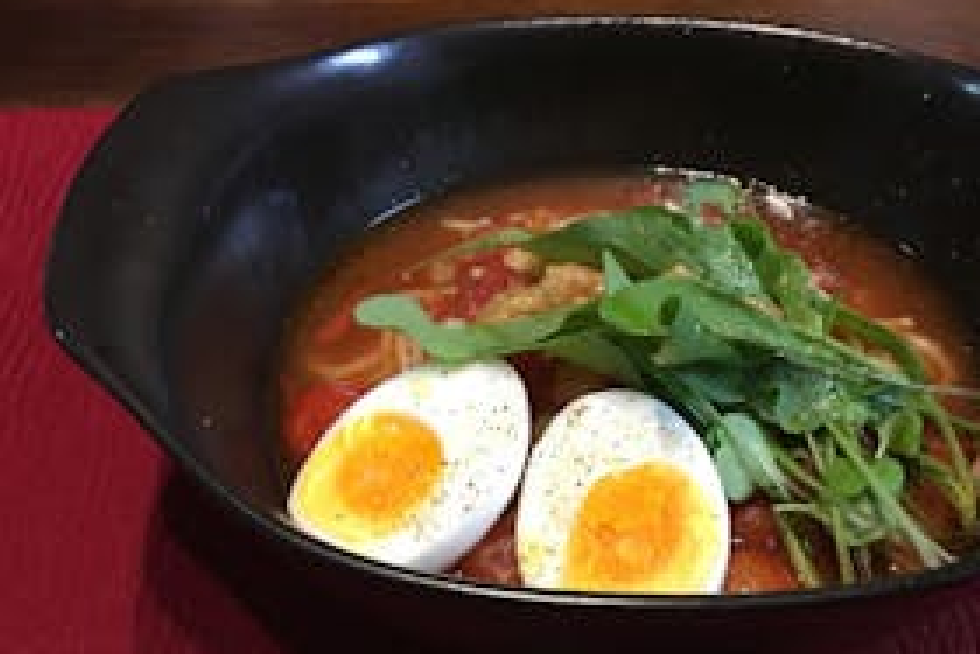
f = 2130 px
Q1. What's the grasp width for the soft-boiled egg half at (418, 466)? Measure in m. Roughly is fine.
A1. Around 0.04 m across.

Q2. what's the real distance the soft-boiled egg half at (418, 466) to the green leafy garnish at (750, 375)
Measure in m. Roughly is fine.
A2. About 0.07 m.

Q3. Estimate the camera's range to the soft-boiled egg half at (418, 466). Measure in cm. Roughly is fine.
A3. Around 46 cm.

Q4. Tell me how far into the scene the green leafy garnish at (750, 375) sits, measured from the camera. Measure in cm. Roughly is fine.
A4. The depth is 46 cm.

